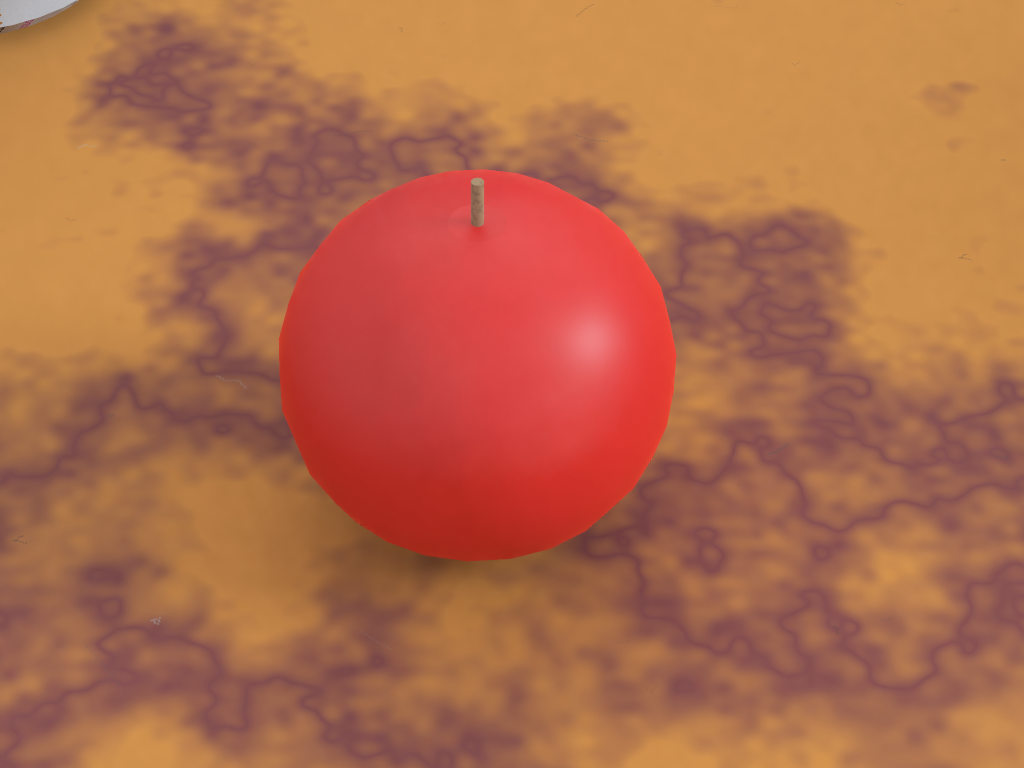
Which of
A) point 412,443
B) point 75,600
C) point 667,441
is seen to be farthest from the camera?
point 667,441

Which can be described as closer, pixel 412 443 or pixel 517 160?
pixel 412 443

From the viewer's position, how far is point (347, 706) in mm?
495

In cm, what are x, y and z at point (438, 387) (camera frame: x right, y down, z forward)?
(-1.4, 0.1, 47.4)

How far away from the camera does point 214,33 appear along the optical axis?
2.181 feet

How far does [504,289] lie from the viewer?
47.8 centimetres

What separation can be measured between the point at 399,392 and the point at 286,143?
169 mm

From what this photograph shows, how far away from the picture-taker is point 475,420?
1.558ft

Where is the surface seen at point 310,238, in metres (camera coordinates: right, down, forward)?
(-0.049, -0.035, 0.602)

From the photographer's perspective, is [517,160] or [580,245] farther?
[517,160]

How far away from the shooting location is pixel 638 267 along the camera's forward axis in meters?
0.500

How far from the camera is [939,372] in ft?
1.868

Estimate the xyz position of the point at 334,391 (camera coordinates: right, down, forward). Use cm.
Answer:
(-3.4, 0.1, 48.4)

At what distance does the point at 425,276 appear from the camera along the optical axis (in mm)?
480

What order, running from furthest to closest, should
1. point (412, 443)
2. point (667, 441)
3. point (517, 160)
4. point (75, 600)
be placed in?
point (517, 160)
point (667, 441)
point (75, 600)
point (412, 443)

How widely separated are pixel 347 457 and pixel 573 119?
0.178 m

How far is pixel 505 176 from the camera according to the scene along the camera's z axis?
507 mm

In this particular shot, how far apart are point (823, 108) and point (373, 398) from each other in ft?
0.687

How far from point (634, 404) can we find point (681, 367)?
0.270ft

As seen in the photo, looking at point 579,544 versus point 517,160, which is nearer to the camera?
point 579,544

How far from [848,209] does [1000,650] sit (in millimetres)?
144

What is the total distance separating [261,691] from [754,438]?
12.7cm

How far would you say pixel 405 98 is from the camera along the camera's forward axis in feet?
2.114
